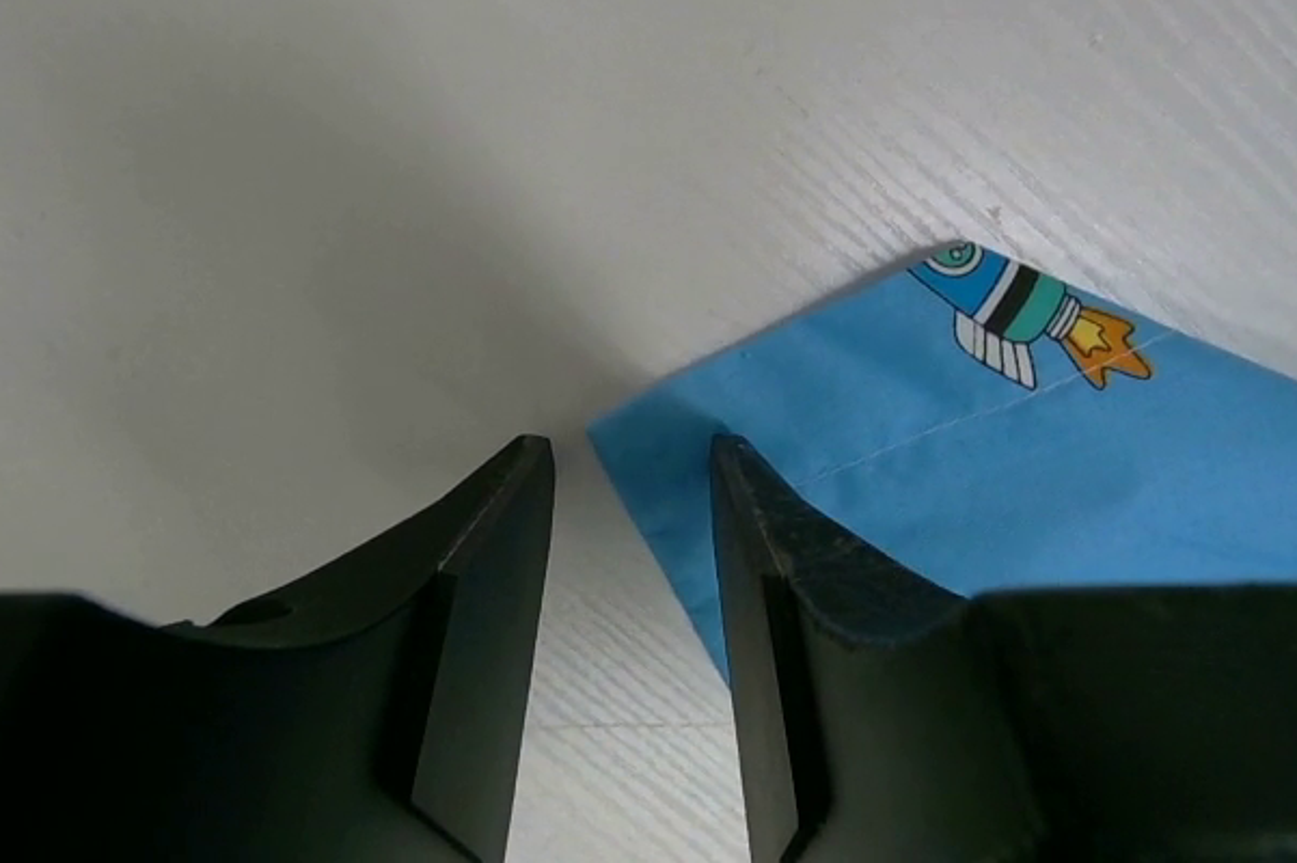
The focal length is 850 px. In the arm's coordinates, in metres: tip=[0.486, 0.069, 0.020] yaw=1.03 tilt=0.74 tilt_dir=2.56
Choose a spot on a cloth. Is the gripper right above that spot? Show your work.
Cloth: at (991, 421)
Spot straight below the gripper: (626, 444)
Offset right in the image ≈ 0.066 m
Offset up in the image ≈ 0.005 m
Image right, in the arm's axes = (cos(yaw), sin(yaw)) = (cos(1.03), sin(1.03)) = (0.515, 0.857)
Image up, in the arm's axes = (-sin(yaw), cos(yaw)) = (-0.857, 0.515)
Move = offset right * image right + offset up * image up = 0.066 * (0.515, 0.857) + 0.005 * (-0.857, 0.515) = (0.030, 0.059) m
Goal = tip + move = (0.486, 0.069) + (0.030, 0.059) = (0.516, 0.128) m
Length of the move = sqrt(0.030^2 + 0.059^2) = 0.066 m
Lined up (within 0.02 m)? 0.066 >= 0.02, so no
